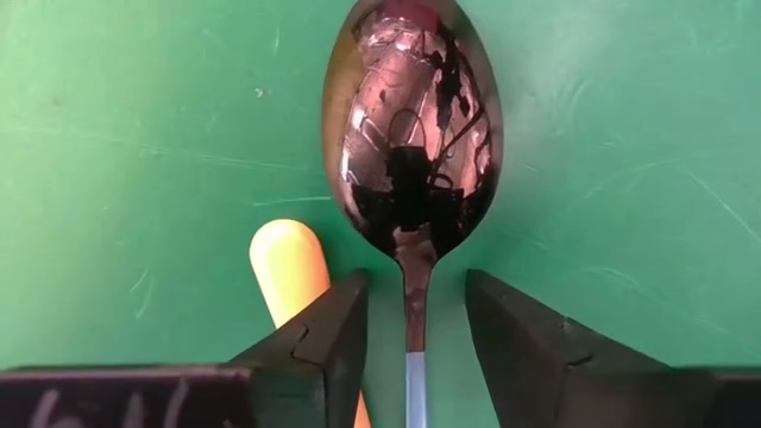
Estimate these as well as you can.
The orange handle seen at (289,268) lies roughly 1.4in from the fingertips.
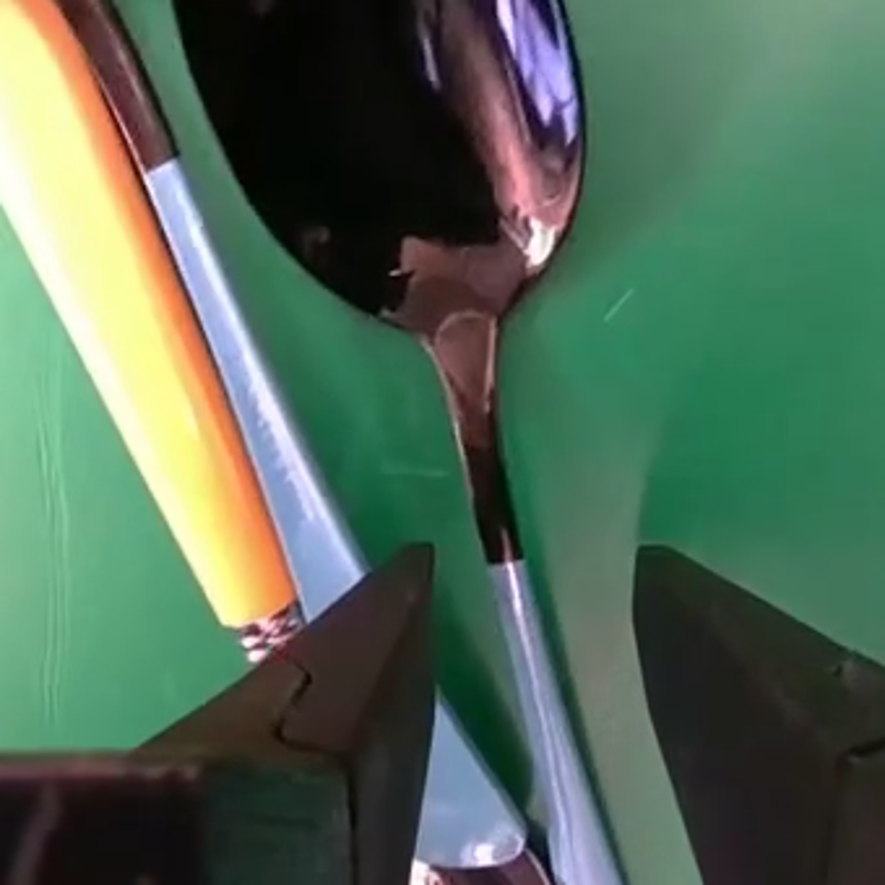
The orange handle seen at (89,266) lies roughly 2.7in from the fingertips.
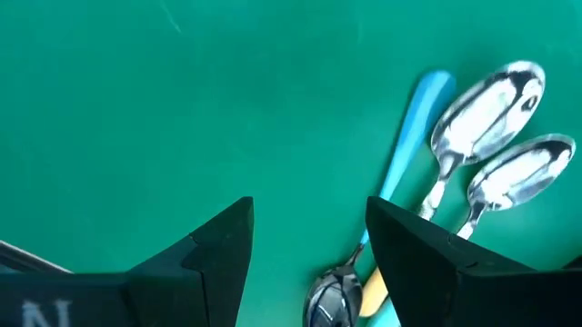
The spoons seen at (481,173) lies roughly 4.7in from the fingertips.
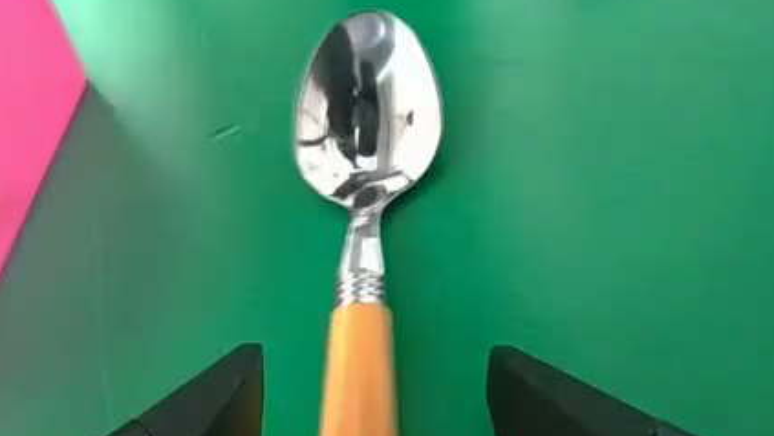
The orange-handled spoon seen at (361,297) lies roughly 0.8in from the fingertips.
